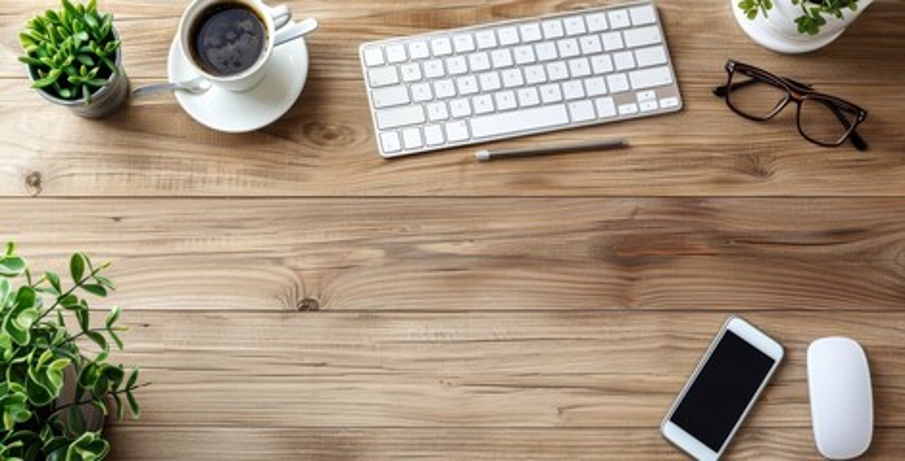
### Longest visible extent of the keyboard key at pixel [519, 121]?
Physically, the keyboard key at pixel [519, 121] is about 0.09 m in length.

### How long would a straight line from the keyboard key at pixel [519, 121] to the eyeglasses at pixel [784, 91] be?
The real-world distance between the keyboard key at pixel [519, 121] and the eyeglasses at pixel [784, 91] is approximately 0.25 m.

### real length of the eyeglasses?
Along its longest axis, the eyeglasses measures 0.14 m.

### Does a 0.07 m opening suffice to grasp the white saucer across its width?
nope

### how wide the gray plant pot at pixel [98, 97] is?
Measured across, the gray plant pot at pixel [98, 97] comes to 0.08 m.

